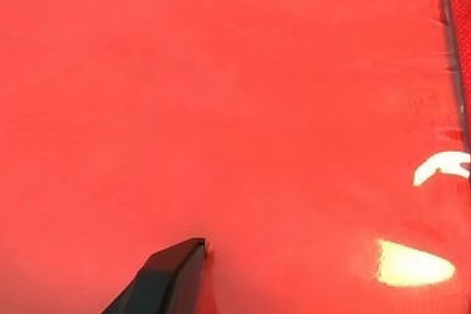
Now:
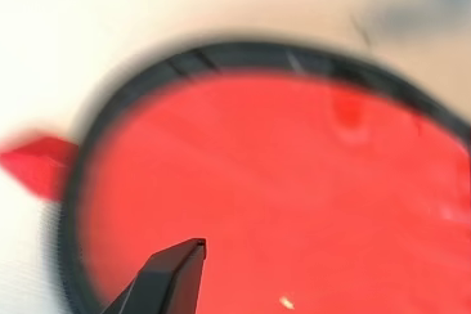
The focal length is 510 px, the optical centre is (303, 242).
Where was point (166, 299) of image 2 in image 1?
on the gripper
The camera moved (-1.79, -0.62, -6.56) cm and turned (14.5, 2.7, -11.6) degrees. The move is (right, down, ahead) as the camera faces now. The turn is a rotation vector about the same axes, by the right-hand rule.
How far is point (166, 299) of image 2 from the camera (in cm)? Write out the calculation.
In image 1: it moves with the camera, so can't triangulate
Estimated depth ≈ 9.5 cm
